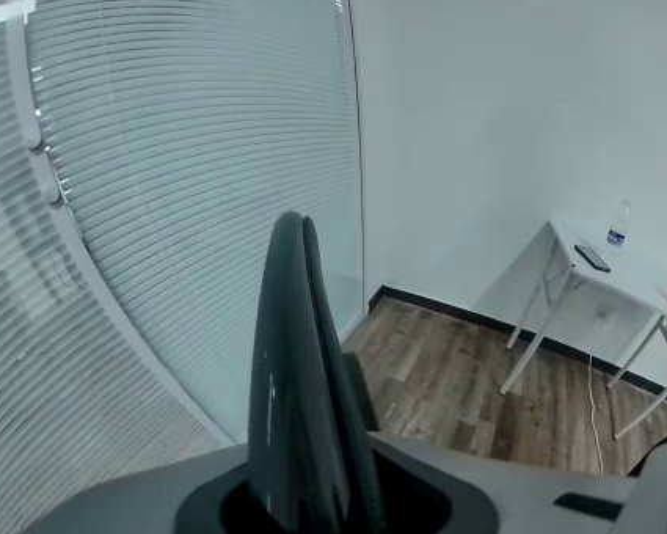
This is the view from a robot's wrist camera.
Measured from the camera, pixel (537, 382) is 97 cm away.
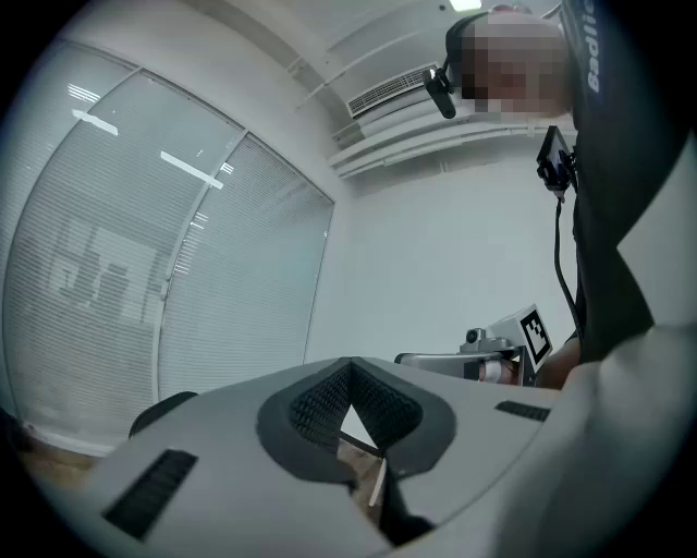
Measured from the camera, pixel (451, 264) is 122 cm away.
